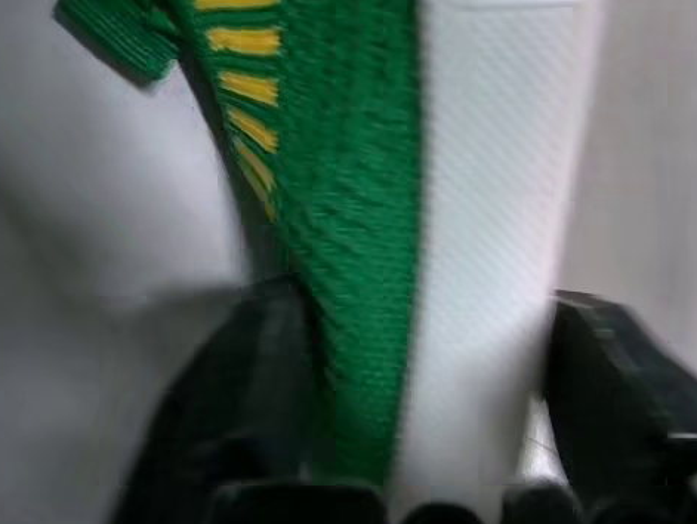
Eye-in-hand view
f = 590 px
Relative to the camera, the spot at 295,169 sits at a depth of 82 millimetres.
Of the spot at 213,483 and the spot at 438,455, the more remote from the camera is the spot at 438,455.
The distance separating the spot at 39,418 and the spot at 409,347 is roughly 63 millimetres.
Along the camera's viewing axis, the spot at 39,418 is 97 millimetres out.
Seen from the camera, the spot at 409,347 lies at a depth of 84 millimetres.
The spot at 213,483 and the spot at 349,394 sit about 30 millimetres from each other.
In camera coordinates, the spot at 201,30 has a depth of 86 millimetres.
